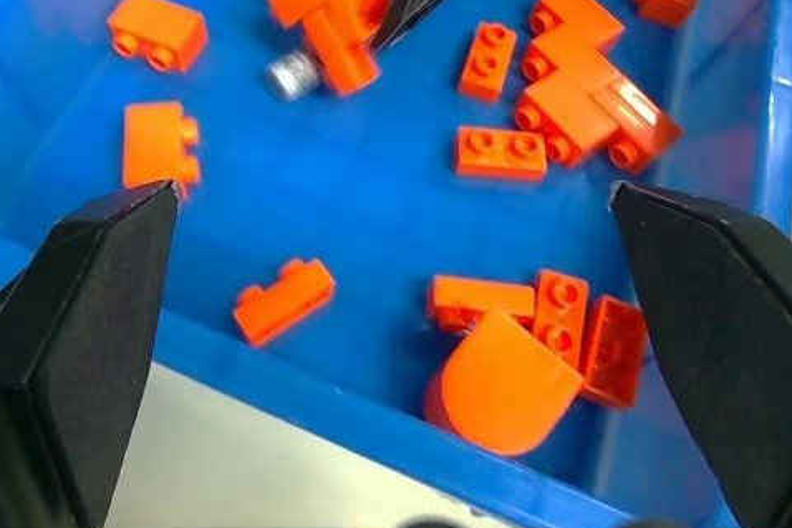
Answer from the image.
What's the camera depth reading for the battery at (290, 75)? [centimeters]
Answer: 22.5 centimeters
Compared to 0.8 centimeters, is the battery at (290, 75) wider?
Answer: yes
